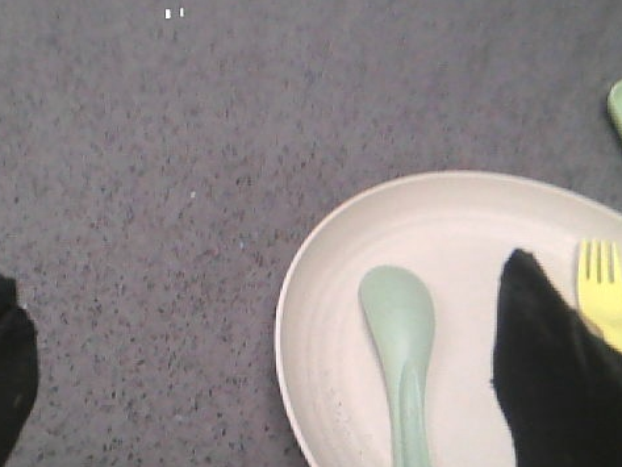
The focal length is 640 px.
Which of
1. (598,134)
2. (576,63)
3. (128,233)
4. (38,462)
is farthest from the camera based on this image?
(576,63)

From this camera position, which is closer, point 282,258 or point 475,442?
point 475,442

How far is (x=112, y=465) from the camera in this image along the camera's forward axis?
0.917ft

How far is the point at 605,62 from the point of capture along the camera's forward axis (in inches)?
20.72

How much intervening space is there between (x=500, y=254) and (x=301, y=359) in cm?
13.5

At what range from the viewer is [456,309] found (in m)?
0.346

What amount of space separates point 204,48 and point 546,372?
44.5 centimetres

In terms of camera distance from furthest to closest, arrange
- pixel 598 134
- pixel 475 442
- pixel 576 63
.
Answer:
pixel 576 63, pixel 598 134, pixel 475 442

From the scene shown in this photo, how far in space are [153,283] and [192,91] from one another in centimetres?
16.9

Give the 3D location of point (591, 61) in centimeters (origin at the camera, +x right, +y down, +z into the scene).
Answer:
(22.5, -13.9, 52.6)

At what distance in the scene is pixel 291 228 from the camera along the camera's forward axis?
0.376m

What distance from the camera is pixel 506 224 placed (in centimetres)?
37.8

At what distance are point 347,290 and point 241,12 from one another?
295 mm

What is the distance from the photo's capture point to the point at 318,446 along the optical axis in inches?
10.98

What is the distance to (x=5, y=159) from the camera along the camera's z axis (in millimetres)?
389

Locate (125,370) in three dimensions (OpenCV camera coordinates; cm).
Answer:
(-8.8, 6.5, 30.8)

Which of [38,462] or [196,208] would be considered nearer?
[38,462]

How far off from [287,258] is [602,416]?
28.7 centimetres

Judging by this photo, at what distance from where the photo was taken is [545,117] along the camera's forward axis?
468 millimetres

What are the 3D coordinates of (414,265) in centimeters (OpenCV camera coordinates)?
(5.7, 1.7, 36.0)

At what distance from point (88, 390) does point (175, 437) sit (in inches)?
1.85

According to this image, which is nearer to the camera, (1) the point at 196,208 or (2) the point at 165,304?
(2) the point at 165,304

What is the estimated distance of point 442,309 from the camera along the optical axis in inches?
13.60
